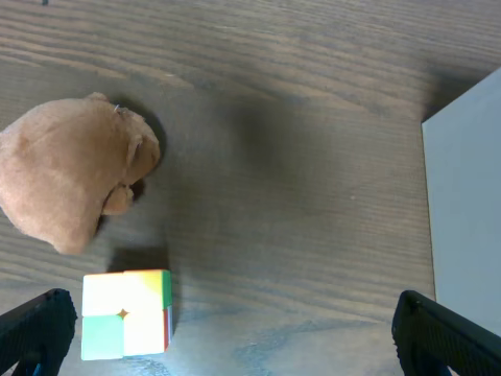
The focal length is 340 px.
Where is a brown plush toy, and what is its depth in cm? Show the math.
Location: (61, 165)
Edge pixels: (10, 220), (127, 110)
Apparent span = √((127 - 10)² + (220 - 110)²) = 161 px
Real span ≈ 9.9 cm
Distance from the camera = focal length · real span / apparent span = 340 · 9.9 / 161 = 20.9 cm
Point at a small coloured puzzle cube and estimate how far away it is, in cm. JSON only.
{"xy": [127, 319], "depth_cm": 20.4}
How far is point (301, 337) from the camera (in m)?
0.256
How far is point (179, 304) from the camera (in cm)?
25.7
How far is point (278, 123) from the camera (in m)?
0.300
